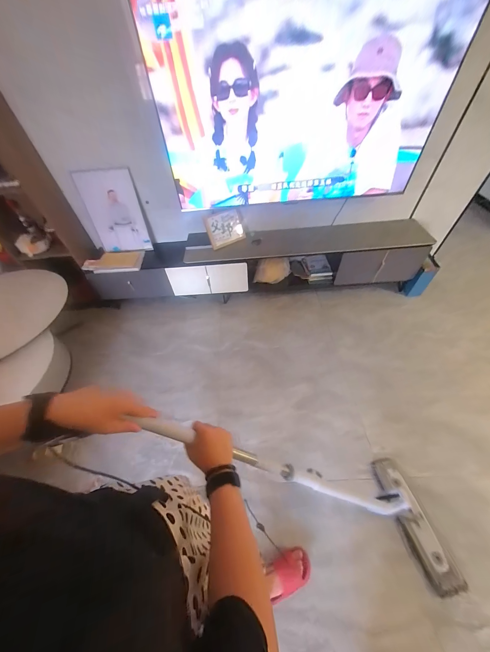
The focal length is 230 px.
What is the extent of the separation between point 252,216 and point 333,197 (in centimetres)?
52.9

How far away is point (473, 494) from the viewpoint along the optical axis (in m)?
1.034

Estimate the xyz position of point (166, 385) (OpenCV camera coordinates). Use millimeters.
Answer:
(-506, 389, 1433)

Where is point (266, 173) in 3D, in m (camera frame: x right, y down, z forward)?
(0.119, -0.880, 1.395)

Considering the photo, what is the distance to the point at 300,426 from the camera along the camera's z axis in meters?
1.249

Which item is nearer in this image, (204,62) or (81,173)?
(204,62)

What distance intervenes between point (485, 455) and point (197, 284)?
1.912 metres

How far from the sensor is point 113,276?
1671 mm

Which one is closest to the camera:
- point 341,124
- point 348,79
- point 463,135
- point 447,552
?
point 447,552

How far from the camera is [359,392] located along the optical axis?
1.359 metres

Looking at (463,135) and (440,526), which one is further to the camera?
(463,135)

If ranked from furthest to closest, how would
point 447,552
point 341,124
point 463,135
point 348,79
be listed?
1. point 463,135
2. point 341,124
3. point 348,79
4. point 447,552

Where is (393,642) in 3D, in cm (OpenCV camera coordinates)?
(52.2, 112.2, 76.5)

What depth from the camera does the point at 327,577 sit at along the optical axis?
34.80 inches

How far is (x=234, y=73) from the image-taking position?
42.00 inches

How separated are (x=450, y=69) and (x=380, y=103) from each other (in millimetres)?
282

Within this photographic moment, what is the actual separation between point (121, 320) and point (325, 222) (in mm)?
1717

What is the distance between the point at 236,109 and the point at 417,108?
893mm

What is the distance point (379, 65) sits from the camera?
42.68 inches

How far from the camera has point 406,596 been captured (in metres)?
0.829

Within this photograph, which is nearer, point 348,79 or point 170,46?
point 170,46

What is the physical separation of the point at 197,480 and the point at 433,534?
1036 millimetres

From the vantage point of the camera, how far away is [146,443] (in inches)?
47.51
